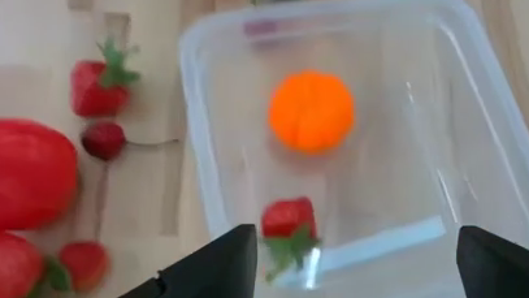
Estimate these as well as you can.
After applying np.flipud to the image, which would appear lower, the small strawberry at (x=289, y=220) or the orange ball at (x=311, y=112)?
the orange ball
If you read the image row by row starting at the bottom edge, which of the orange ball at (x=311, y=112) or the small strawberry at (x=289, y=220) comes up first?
the small strawberry
